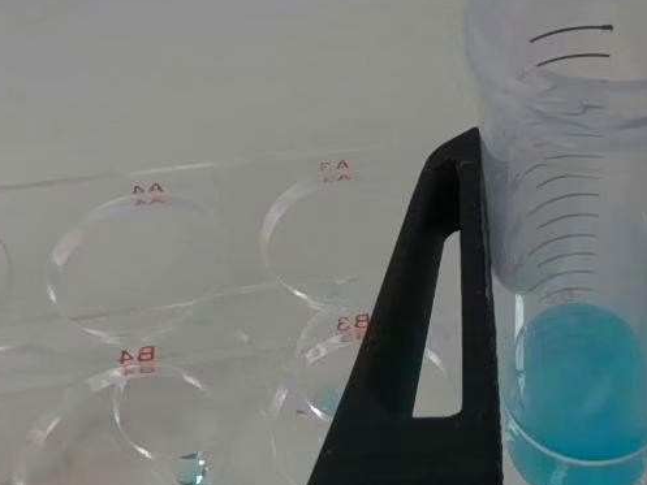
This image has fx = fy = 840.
1. how far between the surface at 80,51 and the surface at 82,211
Answer in meters. Number only.
0.070
2. depth of the surface at 68,63
Answer in meters. Number only.
0.310
3. Tell me the distance from the camera to the surface at 33,402. Answer in meters. Number only.
0.235
4. what depth is the surface at 608,229 at
Answer in meters. Number only.
0.101
5. Tell me the distance from the camera to the surface at 241,288. Answer in meters. Number only.
0.249
